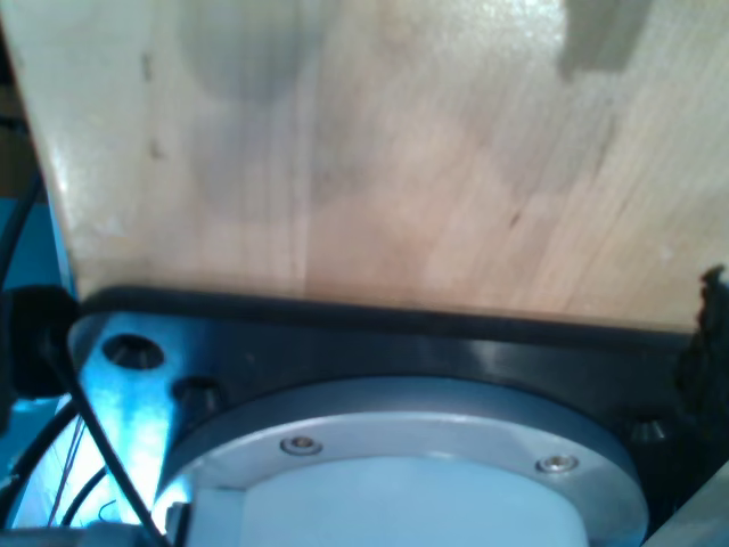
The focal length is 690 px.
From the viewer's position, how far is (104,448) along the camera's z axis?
14.3 centimetres

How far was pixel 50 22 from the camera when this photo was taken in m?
0.096

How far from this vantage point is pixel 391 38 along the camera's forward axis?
0.097 meters

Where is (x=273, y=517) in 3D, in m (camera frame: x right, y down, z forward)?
(-0.017, 0.048, 0.139)

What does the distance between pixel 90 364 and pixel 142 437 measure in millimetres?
28

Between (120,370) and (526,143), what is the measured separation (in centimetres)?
9.4

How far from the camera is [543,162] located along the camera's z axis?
0.112 m

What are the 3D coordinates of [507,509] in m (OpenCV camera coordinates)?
(0.029, 0.046, 0.139)

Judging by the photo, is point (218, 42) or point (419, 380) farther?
point (419, 380)

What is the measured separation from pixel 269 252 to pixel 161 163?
0.025 meters

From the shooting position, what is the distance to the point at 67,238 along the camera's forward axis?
0.413 ft

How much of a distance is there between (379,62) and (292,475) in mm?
86

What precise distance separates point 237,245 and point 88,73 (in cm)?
3.8

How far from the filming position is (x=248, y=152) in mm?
111

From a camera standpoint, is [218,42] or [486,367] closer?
[218,42]

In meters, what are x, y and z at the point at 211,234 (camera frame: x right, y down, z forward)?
(-0.027, -0.008, 0.124)

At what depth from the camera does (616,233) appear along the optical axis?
0.122 meters

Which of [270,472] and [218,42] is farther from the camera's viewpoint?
[270,472]

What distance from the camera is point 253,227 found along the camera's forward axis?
123mm

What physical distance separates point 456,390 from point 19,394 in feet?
0.293

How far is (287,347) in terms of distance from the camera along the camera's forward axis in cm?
13.9
